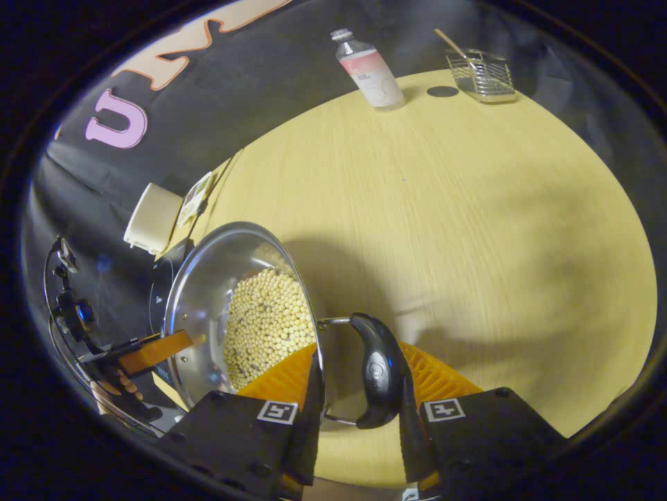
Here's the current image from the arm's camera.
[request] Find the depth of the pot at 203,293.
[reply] I'd say 10 inches.
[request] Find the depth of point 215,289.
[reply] I'd say 11 inches.
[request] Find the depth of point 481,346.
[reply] I'd say 5 inches.
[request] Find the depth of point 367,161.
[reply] I'd say 10 inches.
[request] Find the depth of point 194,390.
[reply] I'd say 8 inches.
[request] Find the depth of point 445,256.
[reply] I'd say 7 inches.
